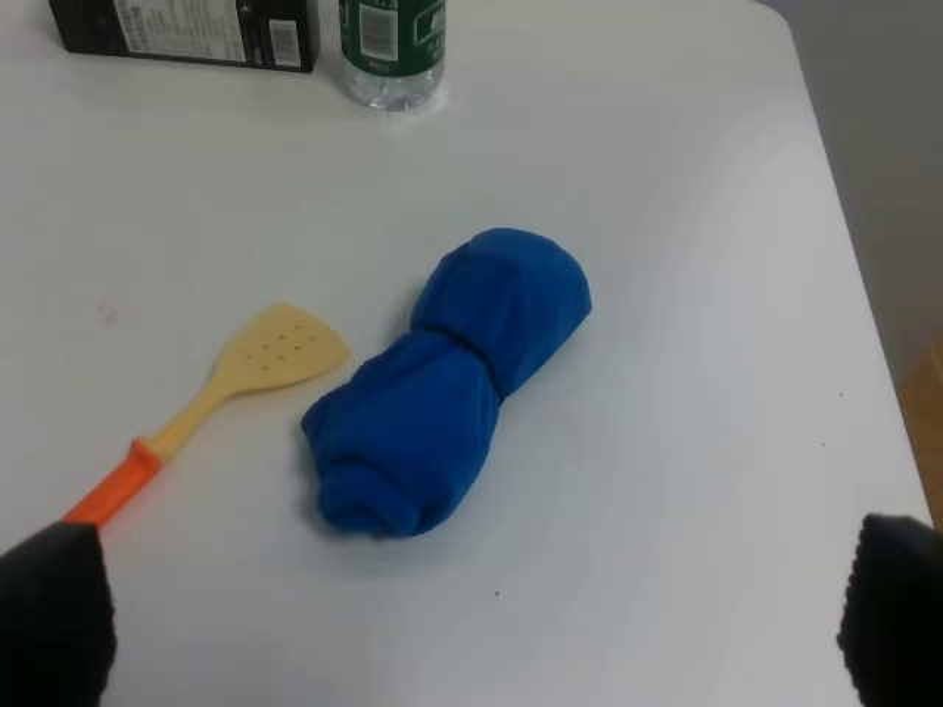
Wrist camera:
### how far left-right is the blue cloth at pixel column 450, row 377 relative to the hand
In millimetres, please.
11 millimetres left

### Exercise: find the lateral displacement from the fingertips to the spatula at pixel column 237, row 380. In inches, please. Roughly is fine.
4 inches left

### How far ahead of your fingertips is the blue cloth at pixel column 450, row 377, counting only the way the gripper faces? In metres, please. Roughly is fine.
0.24 metres

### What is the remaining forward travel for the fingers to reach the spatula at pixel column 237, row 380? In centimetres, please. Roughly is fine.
28 centimetres

